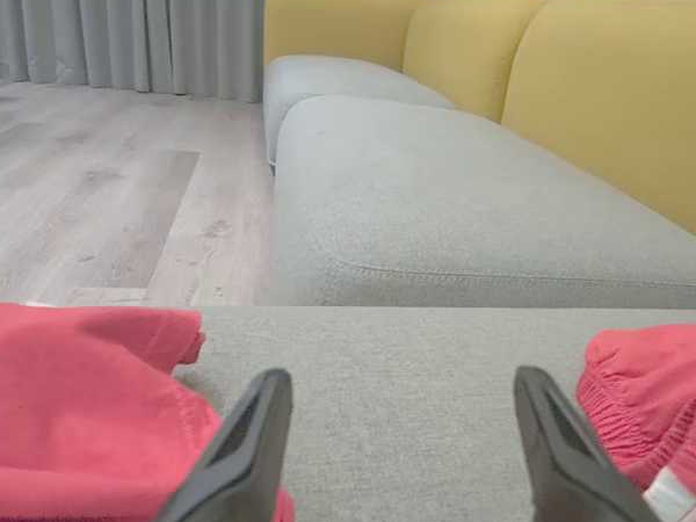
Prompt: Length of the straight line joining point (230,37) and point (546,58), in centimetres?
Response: 241.9

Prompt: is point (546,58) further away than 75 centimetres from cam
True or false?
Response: True.

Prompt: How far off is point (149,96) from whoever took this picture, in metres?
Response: 3.234

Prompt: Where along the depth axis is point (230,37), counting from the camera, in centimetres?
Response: 339.4

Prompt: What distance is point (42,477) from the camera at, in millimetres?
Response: 163

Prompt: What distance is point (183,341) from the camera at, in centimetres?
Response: 25.5

